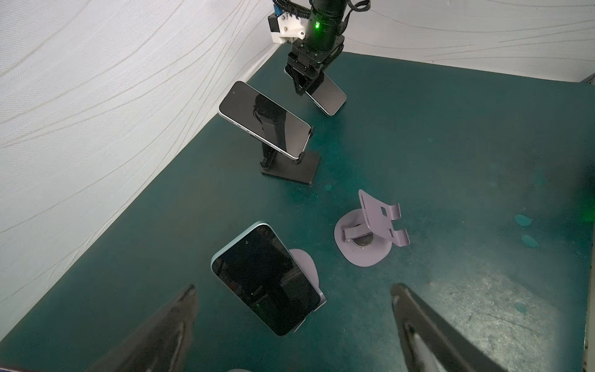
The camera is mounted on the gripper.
### Treated as a south-up map, would the propped phone seen at <255, 265> lie to the south of the silver phone seen at <246, 107>?
A) no
B) yes
A) no

### Reading the picture upward from its lower edge, which comes last, the silver phone seen at <246, 107> or the propped phone seen at <255, 265>?
A) the propped phone
B) the silver phone
B) the silver phone

### If someone slid the silver phone seen at <246, 107> farther out on the gripper's same side, would it move right or left as seen by the camera?
A) left
B) right
A) left

### First claim: the propped phone seen at <255, 265> is not nearer the camera than the silver phone seen at <246, 107>. Second claim: the silver phone seen at <246, 107> is not nearer the camera than the propped phone seen at <255, 265>. Which is mistaken, the second claim or the first claim?
A) the second claim
B) the first claim
B) the first claim

